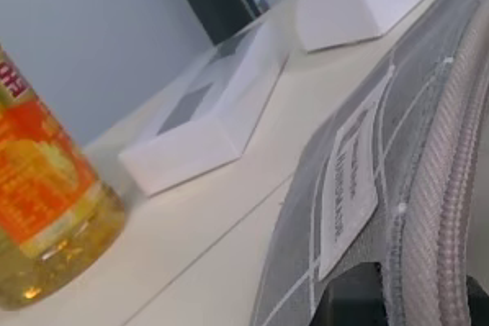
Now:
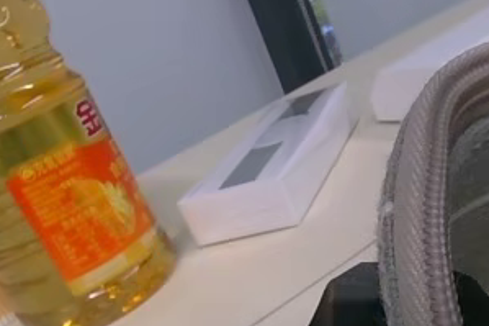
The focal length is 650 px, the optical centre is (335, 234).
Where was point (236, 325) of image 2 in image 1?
[189, 255]
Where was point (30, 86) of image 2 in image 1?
out of view
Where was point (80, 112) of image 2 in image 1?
[1, 74]
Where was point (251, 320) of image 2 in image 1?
[202, 248]
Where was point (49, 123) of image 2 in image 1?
out of view
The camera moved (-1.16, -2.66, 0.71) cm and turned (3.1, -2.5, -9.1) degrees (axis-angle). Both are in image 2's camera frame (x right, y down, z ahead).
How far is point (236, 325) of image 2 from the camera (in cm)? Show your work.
Same point in image 1: (189, 255)
Lens distortion: small
Without the rotation = (189, 255) rotated by (-3.1, 2.5, 9.1) degrees = (214, 269)
Shift in y = 269 − 325 = -56 px
Pixels from centre = 269 − 234 = 35 px
Depth = (focal length × move down − pixels from centre × move ahead) / shift = (650 × (-2.66) − 35 × 0.71) / (-56) = (-1729 − 24.85) / (-56) = -1753.85 / (-56) = 31.3 cm
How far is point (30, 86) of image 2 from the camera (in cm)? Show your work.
Same point in image 1: out of view, so can't triangulate
Estimated depth ≈ 33.0 cm
